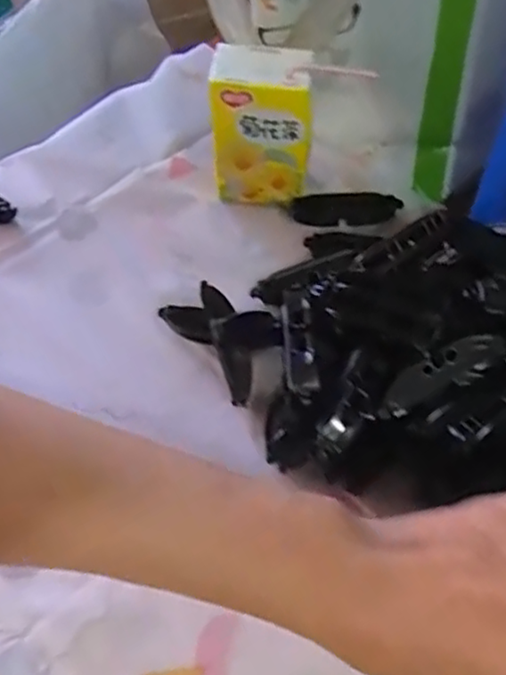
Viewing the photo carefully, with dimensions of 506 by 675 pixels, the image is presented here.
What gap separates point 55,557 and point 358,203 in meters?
0.33

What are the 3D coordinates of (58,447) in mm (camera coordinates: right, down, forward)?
(-75, 43, 259)

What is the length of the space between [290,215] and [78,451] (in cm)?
28.3

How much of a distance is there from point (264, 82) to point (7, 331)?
0.24m

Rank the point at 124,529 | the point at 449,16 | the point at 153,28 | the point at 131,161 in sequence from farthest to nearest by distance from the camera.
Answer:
the point at 153,28 > the point at 131,161 > the point at 449,16 > the point at 124,529

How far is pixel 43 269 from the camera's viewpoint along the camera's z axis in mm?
470

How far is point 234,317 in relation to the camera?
395 mm

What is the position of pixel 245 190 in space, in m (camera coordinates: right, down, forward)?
(-0.005, -0.110, 0.497)

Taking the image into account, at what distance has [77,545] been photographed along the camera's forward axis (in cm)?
25.6

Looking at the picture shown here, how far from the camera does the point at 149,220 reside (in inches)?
19.51

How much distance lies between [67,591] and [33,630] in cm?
2.4

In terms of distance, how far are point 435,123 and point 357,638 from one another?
0.36m

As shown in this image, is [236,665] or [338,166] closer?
[236,665]

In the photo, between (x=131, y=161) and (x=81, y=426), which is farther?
(x=131, y=161)

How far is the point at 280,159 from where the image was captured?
46.8 centimetres

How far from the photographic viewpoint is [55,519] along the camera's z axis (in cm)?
24.8

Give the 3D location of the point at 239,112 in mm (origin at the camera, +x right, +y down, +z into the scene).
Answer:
(-9, -148, 438)

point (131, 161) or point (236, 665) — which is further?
point (131, 161)

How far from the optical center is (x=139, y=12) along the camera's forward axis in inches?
34.30

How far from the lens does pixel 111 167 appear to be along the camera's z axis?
20.24 inches

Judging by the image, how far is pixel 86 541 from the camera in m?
0.25

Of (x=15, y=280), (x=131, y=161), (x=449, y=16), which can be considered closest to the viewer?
(x=449, y=16)

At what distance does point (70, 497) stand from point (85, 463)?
1.6 centimetres
